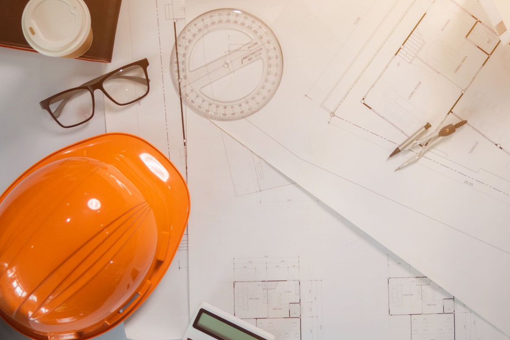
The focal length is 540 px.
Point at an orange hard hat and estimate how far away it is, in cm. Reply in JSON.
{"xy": [82, 237], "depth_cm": 59.1}
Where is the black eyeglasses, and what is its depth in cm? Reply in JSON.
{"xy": [110, 87], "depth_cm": 71.4}
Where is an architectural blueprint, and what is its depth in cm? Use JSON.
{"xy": [328, 315], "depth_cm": 72.6}
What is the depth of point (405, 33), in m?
0.720
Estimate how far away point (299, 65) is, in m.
0.721
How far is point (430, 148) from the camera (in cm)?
72.2
